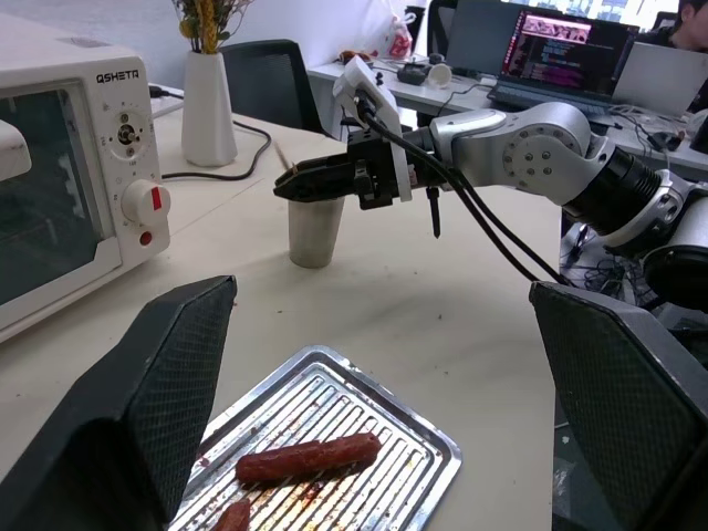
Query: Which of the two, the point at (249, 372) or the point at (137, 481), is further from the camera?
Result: Between the point at (249, 372) and the point at (137, 481), the more distant from the lens is the point at (249, 372).
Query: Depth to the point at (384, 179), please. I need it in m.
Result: The estimated depth of the point at (384, 179) from the camera is 0.354 m.
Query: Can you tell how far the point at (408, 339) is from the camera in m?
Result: From the viewpoint of this photo, the point at (408, 339) is 0.383 m away.
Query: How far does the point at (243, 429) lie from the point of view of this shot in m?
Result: The point at (243, 429) is at a depth of 0.288 m.
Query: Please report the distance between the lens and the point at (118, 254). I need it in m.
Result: The scene depth at the point at (118, 254) is 0.363 m.
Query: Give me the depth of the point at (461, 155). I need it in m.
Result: The point at (461, 155) has a depth from the camera of 0.350 m.
